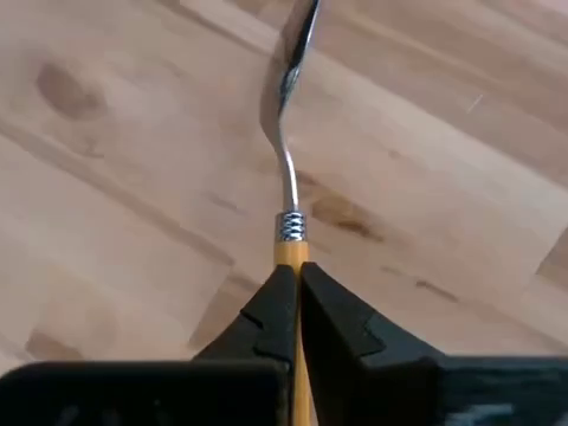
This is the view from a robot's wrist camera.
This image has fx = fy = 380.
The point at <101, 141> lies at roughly 16.1 cm from the camera.
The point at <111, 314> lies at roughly 16.7 cm from the camera.
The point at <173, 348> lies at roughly 16.6 cm from the camera.
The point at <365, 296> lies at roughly 16.0 cm from the camera.
